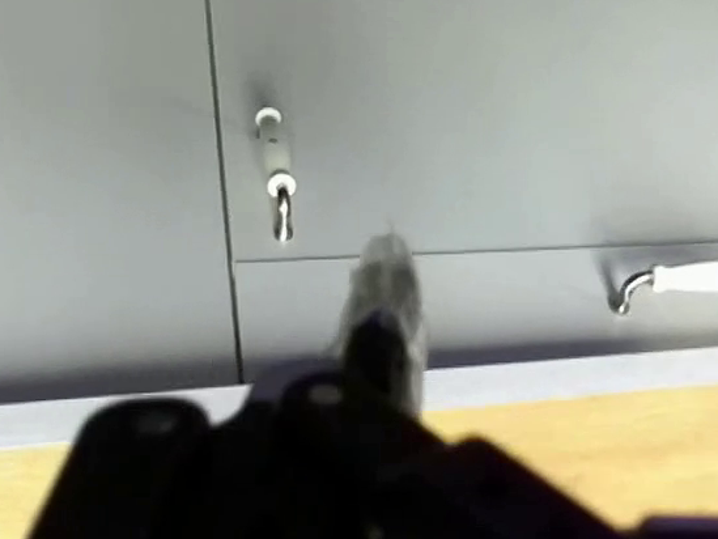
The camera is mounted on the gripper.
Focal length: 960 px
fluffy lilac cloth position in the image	Not visible.
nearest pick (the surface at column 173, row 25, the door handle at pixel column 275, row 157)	The door handle at pixel column 275, row 157.
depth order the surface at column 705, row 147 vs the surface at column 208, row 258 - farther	The surface at column 705, row 147.
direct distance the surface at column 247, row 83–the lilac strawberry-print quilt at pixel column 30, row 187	Can't see any lilac strawberry-print quilt.
